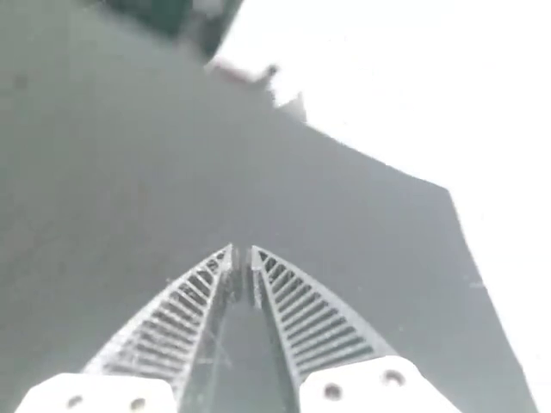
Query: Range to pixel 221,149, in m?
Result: ~0.392 meters
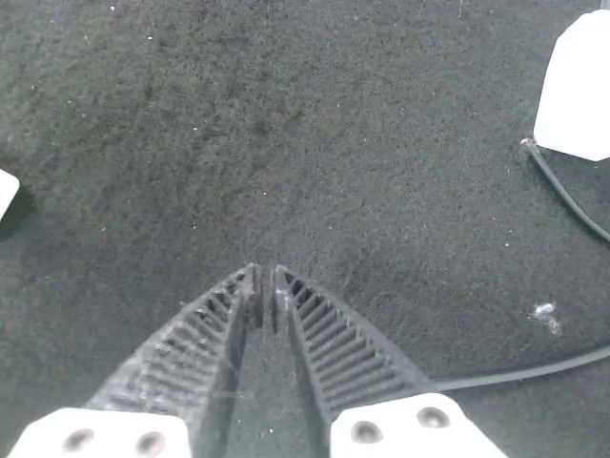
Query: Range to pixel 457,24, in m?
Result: ~0.182 meters
